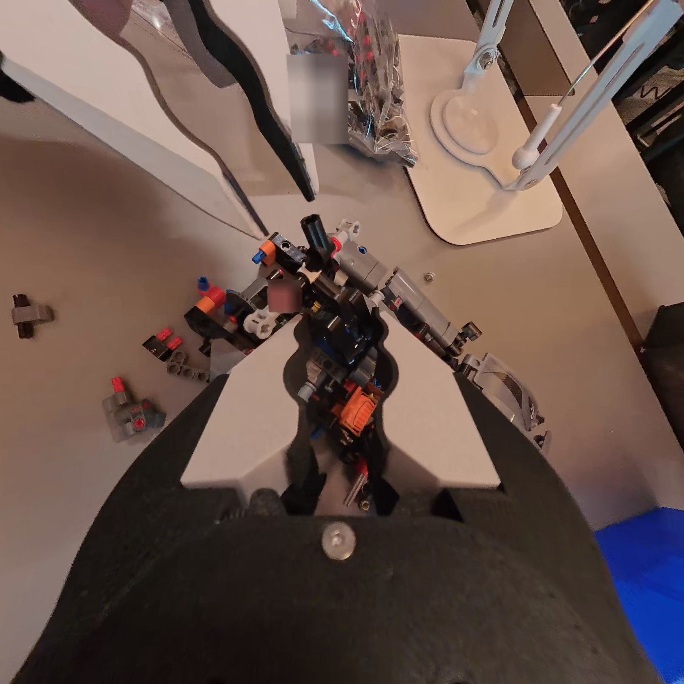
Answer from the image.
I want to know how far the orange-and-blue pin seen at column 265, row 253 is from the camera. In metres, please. 0.181 m, roughly.
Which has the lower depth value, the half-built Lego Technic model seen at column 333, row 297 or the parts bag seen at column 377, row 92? It's the half-built Lego Technic model.
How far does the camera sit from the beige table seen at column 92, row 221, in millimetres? Estimated at 176 mm.
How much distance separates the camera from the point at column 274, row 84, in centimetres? About 8.5 cm from the camera.
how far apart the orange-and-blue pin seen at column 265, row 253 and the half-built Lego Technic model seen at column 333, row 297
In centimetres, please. 8.3 cm
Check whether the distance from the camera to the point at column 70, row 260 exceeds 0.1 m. yep
